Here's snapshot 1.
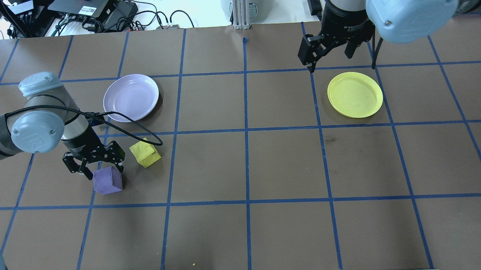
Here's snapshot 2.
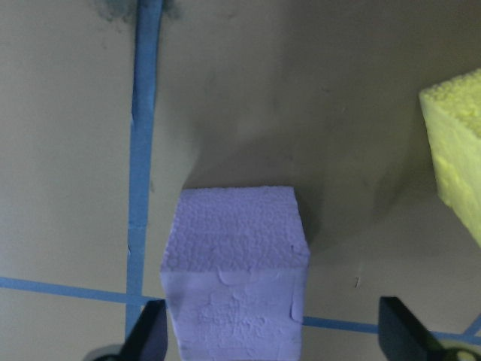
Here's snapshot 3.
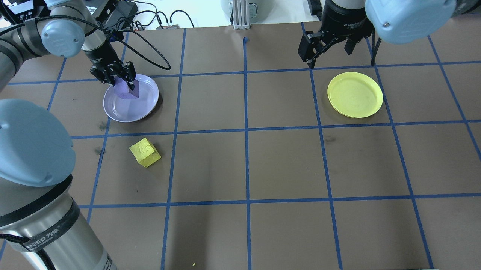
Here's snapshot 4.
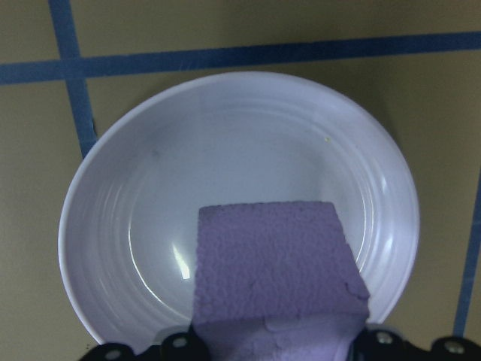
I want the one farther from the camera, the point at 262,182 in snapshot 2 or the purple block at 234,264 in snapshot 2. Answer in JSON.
{"answer": "point at 262,182 in snapshot 2"}
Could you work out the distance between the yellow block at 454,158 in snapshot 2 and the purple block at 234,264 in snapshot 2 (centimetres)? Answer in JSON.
{"answer_cm": 10.1}
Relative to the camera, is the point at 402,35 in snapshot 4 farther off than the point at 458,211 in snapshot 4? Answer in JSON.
{"answer": false}
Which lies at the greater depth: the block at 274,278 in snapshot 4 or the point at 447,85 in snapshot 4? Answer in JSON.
{"answer": "point at 447,85 in snapshot 4"}
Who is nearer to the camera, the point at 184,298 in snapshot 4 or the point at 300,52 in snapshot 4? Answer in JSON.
{"answer": "point at 300,52 in snapshot 4"}
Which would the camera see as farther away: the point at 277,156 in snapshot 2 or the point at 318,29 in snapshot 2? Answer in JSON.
{"answer": "point at 277,156 in snapshot 2"}
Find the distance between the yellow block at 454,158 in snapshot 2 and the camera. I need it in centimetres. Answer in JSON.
{"answer_cm": 14.4}
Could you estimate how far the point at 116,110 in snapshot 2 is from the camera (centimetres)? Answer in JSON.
{"answer_cm": 15.9}
